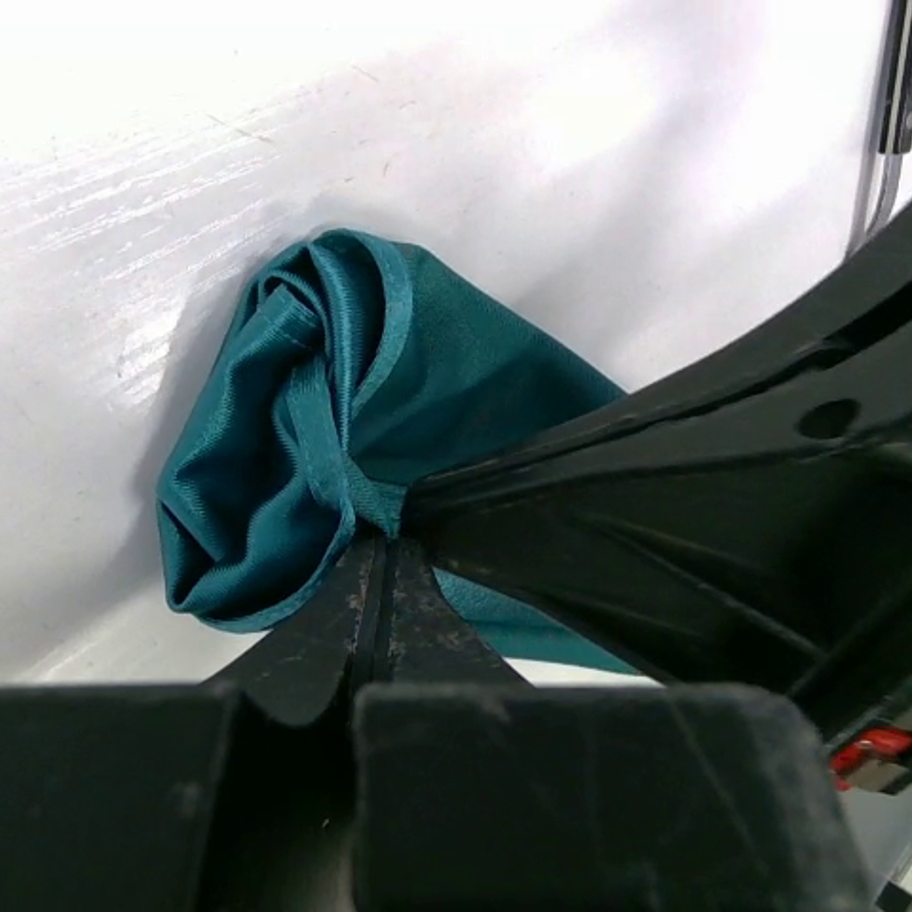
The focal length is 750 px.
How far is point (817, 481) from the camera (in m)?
0.12
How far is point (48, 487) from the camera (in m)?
0.14
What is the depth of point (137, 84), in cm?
12.8
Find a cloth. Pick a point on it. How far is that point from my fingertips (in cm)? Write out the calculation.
Where the fingertips would meet: at (388, 547), depth ≈ 14.9 cm
Cloth: at (367, 371), depth ≈ 13.9 cm
Ahead = object depth − fingertip depth = 13.9 − 14.9 = -1.0 cm
Right of the fingertips ≈ -0.3 cm
Down from the fingertips ≈ -3.4 cm
Total distance = √(ahead² + right² + down²) = √((-1.0)² + (-0.3)² + (-3.4)²) = 3.6 cm
